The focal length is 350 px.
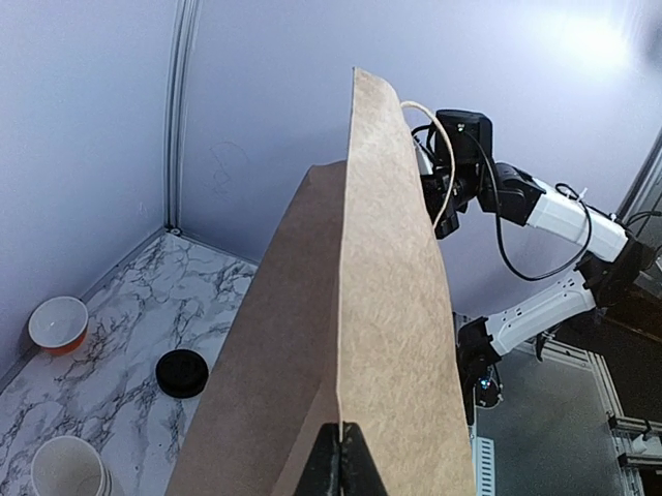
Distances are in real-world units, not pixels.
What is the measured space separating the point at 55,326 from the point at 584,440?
1098 mm

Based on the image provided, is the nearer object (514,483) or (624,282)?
(624,282)

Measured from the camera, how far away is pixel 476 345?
1.835ft

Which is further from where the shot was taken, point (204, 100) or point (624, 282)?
point (204, 100)

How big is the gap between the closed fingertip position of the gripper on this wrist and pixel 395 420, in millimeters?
17

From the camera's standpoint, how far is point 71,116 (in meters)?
0.431

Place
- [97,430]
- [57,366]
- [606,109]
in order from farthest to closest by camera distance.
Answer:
[606,109]
[57,366]
[97,430]

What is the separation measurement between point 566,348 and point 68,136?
123.7cm

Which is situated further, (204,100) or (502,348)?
(204,100)

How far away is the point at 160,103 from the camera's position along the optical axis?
0.655m

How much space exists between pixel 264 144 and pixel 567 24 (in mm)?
657

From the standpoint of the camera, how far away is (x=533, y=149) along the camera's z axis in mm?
581

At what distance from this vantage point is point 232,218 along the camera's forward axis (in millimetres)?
833

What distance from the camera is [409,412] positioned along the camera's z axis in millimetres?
101

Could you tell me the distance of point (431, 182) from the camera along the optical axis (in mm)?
358

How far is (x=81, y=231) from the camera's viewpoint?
0.547 metres

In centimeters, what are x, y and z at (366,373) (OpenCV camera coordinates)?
(0.9, 3.5, 9.8)

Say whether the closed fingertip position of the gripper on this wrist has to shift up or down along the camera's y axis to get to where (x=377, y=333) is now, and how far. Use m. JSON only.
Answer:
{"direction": "up", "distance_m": 0.029}

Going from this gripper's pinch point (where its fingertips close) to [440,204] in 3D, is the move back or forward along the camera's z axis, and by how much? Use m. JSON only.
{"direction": "forward", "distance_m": 0.266}

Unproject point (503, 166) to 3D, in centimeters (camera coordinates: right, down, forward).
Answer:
(22.2, -11.8, 42.3)

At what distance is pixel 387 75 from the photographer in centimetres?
58.4

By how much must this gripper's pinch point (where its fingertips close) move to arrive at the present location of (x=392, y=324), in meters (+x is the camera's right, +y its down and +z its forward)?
(0.017, -0.030, 0.020)

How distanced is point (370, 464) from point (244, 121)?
29.08 inches

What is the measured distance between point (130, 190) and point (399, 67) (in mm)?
608

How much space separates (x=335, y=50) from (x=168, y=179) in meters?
0.505

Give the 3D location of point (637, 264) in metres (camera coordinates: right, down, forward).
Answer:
(0.450, 0.014, 0.390)

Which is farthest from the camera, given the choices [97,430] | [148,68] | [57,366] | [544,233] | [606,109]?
[544,233]
